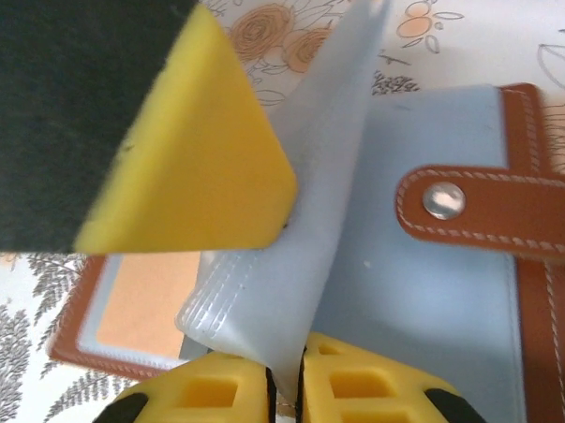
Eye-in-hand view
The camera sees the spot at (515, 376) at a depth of 0.085 m.
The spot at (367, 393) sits 0.071 m from the camera.
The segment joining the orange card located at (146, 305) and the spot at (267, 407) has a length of 0.076 m.
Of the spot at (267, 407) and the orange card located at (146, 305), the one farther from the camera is the orange card located at (146, 305).
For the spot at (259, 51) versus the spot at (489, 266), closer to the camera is the spot at (489, 266).
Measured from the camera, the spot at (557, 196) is 0.081 m away.
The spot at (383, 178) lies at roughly 0.112 m from the camera.
